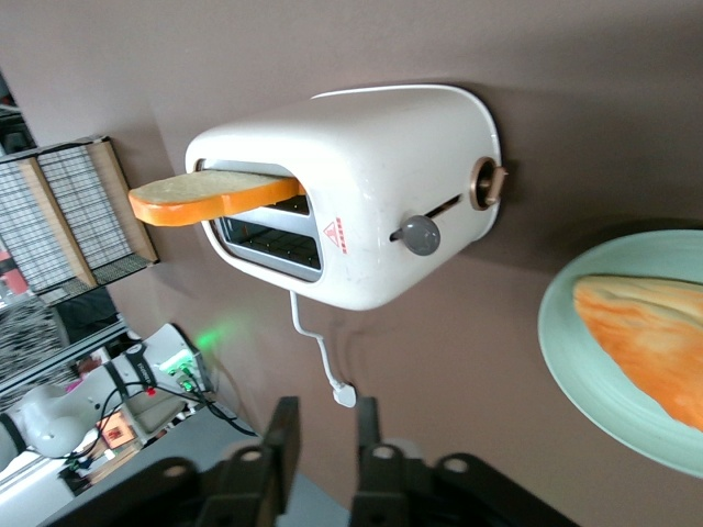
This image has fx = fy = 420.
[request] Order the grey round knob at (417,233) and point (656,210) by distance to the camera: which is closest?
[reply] grey round knob at (417,233)
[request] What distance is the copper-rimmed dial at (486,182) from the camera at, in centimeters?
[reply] 30.9
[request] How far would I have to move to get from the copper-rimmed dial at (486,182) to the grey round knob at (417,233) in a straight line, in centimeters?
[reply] 10.0
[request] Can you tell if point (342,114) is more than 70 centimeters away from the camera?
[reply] no
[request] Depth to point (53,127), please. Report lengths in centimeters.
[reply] 119.6
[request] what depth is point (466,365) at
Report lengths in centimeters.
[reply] 46.8
